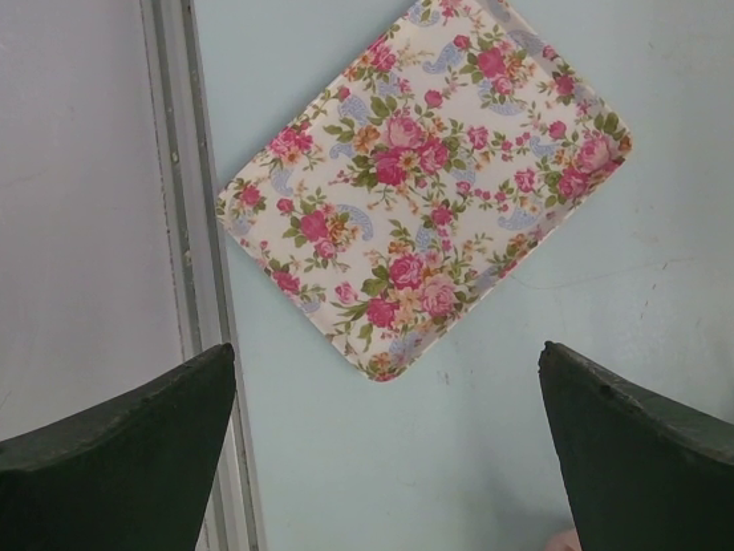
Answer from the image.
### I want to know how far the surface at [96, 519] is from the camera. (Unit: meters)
0.081

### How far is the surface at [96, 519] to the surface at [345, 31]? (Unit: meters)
0.444

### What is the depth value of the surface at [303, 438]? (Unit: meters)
0.438

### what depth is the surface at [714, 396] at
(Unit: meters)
0.411

